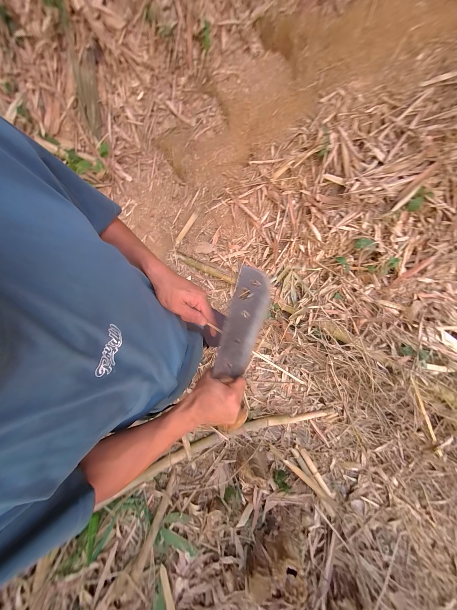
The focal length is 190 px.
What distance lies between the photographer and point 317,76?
0.950 m

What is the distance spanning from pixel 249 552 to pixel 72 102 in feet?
9.184

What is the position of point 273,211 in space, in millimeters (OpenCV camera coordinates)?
(279, -573, 1179)

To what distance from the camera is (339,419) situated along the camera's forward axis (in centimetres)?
137.1

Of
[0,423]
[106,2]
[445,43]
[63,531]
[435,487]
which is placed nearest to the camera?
[0,423]

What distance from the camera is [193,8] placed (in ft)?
3.280

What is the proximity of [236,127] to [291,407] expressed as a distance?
1.829 m

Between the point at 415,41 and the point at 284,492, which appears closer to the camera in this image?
the point at 415,41

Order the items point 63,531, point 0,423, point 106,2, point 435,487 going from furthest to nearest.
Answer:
point 435,487 > point 106,2 > point 63,531 > point 0,423

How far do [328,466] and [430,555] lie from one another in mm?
801

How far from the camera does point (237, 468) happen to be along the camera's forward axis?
47.56 inches

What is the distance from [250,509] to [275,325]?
43.99 inches

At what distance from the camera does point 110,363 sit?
0.227 m

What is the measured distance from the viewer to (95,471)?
1.001 ft

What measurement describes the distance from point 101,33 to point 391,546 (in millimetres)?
3394

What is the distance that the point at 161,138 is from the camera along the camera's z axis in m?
1.222

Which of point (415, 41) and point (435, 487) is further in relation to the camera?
point (435, 487)

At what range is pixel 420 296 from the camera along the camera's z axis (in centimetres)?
126.5

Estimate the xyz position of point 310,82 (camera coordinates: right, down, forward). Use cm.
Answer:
(41.1, -111.9, 96.8)

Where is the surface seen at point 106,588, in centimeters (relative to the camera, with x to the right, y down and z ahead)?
(-66.7, 155.1, 105.3)

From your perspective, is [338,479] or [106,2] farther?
[338,479]

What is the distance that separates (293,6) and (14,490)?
1.949 m

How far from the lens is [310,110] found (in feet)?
3.243
